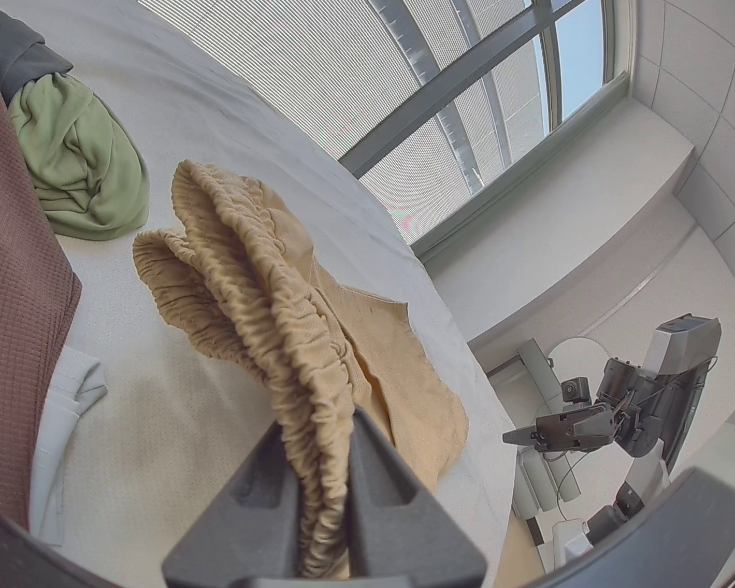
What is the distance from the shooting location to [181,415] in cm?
11.6

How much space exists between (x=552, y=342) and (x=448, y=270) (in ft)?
4.167

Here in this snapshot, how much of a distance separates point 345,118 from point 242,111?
0.924 metres

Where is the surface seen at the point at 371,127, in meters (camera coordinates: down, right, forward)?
(-0.932, 0.048, 1.348)

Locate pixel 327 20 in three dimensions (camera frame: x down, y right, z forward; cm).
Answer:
(-111.0, -11.3, 76.0)

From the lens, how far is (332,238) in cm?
46.5

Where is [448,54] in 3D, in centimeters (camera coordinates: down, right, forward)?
(-128.5, 51.2, 113.5)

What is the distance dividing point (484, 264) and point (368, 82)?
1566 millimetres

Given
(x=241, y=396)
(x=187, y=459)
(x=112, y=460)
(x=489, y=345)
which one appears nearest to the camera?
(x=112, y=460)

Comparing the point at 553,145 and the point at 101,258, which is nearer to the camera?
the point at 101,258

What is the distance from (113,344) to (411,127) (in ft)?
5.148

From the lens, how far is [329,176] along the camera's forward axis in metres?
0.806

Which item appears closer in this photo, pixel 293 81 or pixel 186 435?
pixel 186 435

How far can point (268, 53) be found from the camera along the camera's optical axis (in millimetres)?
772

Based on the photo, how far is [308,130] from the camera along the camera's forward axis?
118.9cm

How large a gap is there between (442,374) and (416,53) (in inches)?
58.18

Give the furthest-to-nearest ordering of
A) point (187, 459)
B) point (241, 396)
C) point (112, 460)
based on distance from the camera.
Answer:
point (241, 396)
point (187, 459)
point (112, 460)

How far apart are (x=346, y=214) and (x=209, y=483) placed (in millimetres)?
628

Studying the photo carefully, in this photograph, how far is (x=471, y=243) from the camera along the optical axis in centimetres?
215.4

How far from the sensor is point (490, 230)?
209.5cm

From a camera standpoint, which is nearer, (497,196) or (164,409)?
(164,409)

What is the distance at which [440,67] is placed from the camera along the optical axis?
1.188m

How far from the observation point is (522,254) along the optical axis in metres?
1.968
